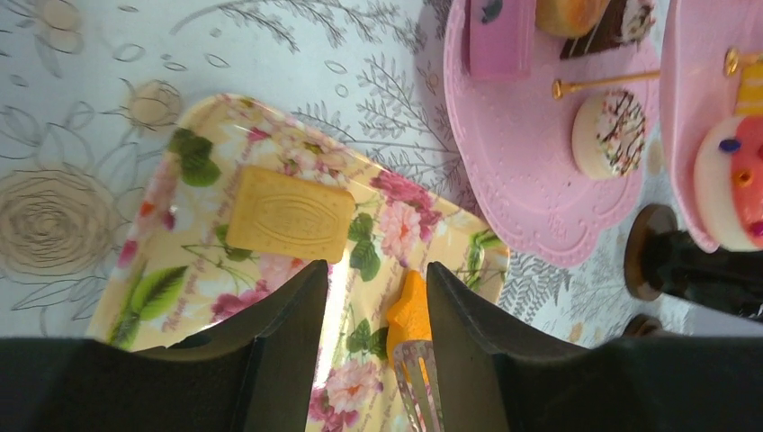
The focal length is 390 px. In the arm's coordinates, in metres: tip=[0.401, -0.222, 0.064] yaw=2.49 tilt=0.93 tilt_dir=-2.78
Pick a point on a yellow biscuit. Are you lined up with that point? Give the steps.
Yellow biscuit: at (292, 211)
Where the gripper would land if lowered vertically: (325, 250)
Offset right in the image ≈ -0.016 m
Offset up in the image ≈ 0.019 m
Image right, in the arm's axes = (cos(yaw), sin(yaw)) = (cos(2.49), sin(2.49)) = (-0.795, 0.606)
Image up, in the arm's axes = (-sin(yaw), cos(yaw)) = (-0.606, -0.795)
Move = offset right × image right + offset up × image up = -0.016 × (-0.795, 0.606) + 0.019 × (-0.606, -0.795) = (0.001, -0.025) m
Target = tip + move = (0.401, -0.222) + (0.001, -0.025) = (0.402, -0.247) m
Length of the move = √(0.001² + (-0.025)²) = 0.025 m
Lined up (within 0.02 m)? 0.025 ≥ 0.02, so no
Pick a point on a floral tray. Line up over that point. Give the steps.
Floral tray: at (186, 279)
Where the gripper would land if lowered vertically: (325, 250)
Offset right in the image ≈ -0.060 m
Offset up in the image ≈ -0.008 m
Image right, in the arm's axes = (cos(yaw), sin(yaw)) = (cos(2.49), sin(2.49)) = (-0.795, 0.606)
Image up, in the arm's axes = (-sin(yaw), cos(yaw)) = (-0.606, -0.795)
Move = offset right × image right + offset up × image up = -0.060 × (-0.795, 0.606) + (-0.008) × (-0.606, -0.795) = (0.053, -0.030) m
Target = tip + move = (0.401, -0.222) + (0.053, -0.030) = (0.454, -0.252) m
Length of the move = √(0.053² + (-0.030)²) = 0.061 m
Lined up before the move (within 0.02 m)? 0.061 ≥ 0.02, so no
